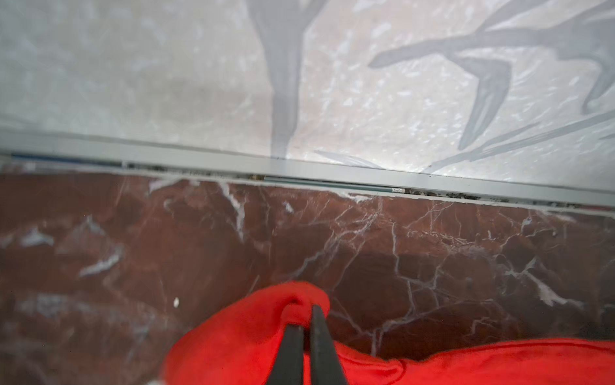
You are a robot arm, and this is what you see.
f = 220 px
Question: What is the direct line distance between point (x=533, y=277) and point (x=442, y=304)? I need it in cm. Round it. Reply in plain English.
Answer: Around 14 centimetres.

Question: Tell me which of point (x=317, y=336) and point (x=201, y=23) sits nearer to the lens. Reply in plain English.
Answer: The closer one is point (x=317, y=336).

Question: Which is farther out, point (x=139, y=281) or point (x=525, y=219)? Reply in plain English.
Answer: It's point (x=525, y=219).

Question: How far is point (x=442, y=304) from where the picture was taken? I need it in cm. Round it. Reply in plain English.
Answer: Maybe 24 centimetres.

